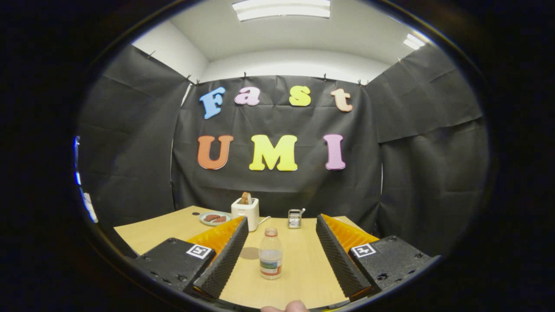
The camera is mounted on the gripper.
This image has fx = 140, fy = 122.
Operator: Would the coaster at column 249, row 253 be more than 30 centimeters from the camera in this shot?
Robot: yes
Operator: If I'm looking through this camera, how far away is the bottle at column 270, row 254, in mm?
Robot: 274 millimeters
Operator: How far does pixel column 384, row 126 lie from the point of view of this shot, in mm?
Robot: 904 millimeters
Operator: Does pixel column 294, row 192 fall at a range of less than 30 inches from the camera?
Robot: no
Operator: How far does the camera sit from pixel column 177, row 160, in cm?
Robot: 105 centimeters
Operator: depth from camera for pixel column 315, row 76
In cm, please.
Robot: 126 centimeters
